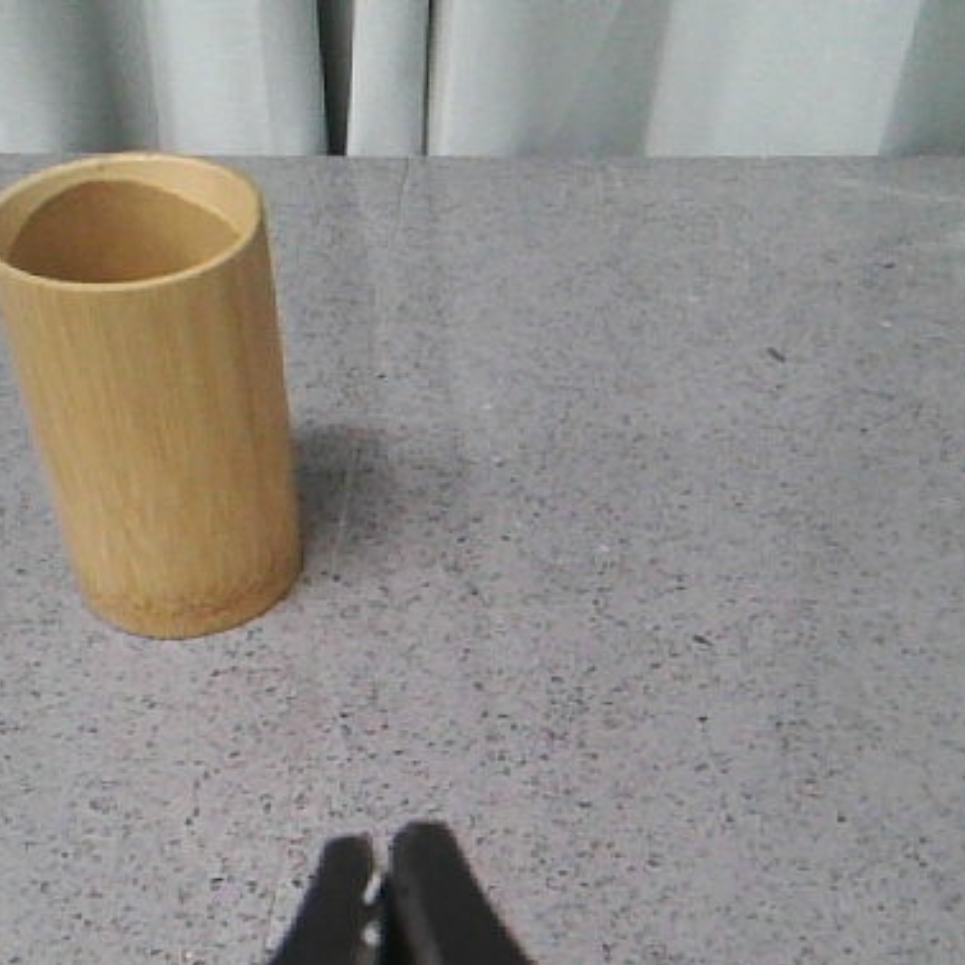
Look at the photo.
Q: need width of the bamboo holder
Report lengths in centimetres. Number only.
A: 7.3
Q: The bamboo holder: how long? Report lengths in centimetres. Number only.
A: 14.9
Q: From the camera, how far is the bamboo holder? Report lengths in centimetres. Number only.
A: 39.4
